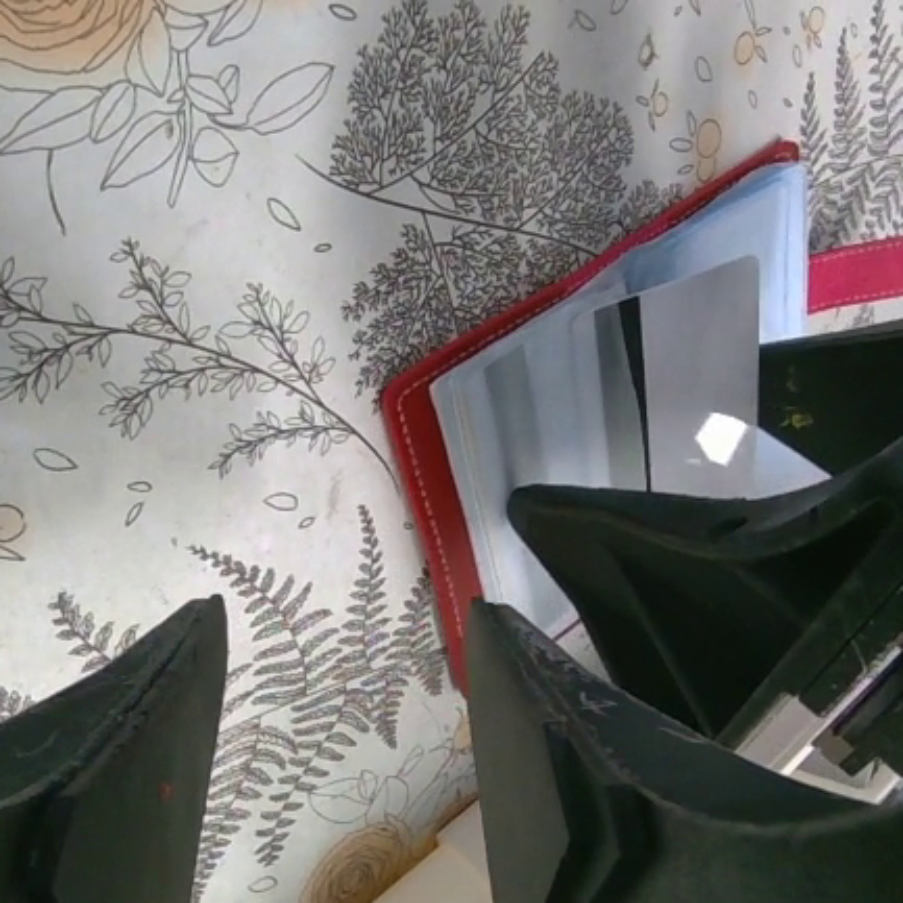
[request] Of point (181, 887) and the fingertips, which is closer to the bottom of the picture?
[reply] point (181, 887)
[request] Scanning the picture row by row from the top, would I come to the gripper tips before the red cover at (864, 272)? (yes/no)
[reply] no
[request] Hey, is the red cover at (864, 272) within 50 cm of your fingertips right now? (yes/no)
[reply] yes
